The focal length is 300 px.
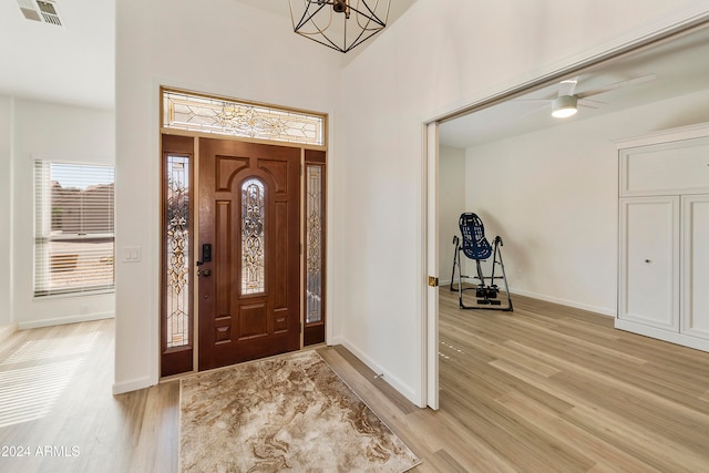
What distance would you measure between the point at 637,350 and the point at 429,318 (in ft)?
8.56

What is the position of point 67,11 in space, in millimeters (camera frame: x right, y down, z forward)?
(-2382, -1864, 2469)

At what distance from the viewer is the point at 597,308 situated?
14.3 ft

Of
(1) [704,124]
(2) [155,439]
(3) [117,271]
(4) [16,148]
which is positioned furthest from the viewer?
(4) [16,148]

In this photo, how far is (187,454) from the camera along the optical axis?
177 cm

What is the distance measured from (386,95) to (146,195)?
7.25 ft

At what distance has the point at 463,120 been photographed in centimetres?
446

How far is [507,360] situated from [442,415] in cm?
120

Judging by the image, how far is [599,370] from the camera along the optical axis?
2.72m

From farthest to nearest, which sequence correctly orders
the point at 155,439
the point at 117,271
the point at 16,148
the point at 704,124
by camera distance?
the point at 16,148 → the point at 704,124 → the point at 117,271 → the point at 155,439

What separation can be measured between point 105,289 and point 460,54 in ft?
17.3

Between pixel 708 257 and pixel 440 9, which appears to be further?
pixel 708 257

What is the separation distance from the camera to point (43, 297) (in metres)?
3.94

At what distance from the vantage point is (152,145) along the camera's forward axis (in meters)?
2.49

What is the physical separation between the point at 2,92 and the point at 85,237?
1.91 m

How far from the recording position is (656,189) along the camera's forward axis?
338 cm

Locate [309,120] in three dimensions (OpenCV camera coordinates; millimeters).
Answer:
(-493, -1277, 3271)

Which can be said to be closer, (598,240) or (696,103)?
(696,103)

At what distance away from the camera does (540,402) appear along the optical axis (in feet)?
7.43

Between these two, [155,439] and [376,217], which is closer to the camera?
[155,439]

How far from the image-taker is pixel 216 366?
9.23ft

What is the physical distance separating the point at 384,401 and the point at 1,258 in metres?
4.94

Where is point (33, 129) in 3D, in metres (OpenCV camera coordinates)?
(-4.12, -1.38, 3.83)
